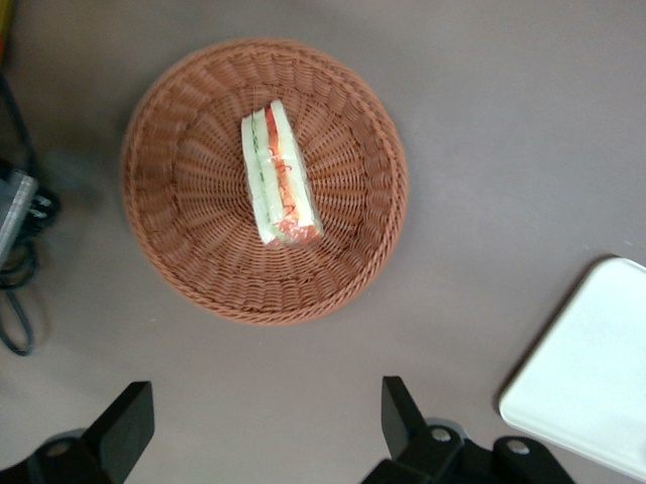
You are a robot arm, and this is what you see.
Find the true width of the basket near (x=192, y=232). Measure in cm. 28.9 centimetres
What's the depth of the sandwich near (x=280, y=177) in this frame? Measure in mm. 351 millimetres
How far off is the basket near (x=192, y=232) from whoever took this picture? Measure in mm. 454 millimetres
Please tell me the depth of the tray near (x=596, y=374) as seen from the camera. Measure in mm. 518 millimetres
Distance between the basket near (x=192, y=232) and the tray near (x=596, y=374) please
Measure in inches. 21.7 inches
